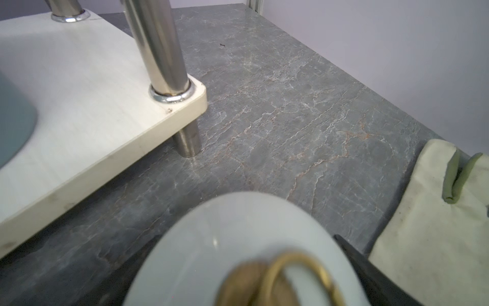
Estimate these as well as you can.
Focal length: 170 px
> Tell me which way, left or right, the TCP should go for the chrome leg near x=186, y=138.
The answer is left.
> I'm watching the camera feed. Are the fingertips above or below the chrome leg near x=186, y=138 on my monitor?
The fingertips appear below the chrome leg near x=186, y=138 in the image.
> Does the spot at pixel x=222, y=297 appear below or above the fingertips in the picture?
The spot at pixel x=222, y=297 appears below the fingertips in the picture.
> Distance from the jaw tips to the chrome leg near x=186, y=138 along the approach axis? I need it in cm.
7.4 centimeters more.
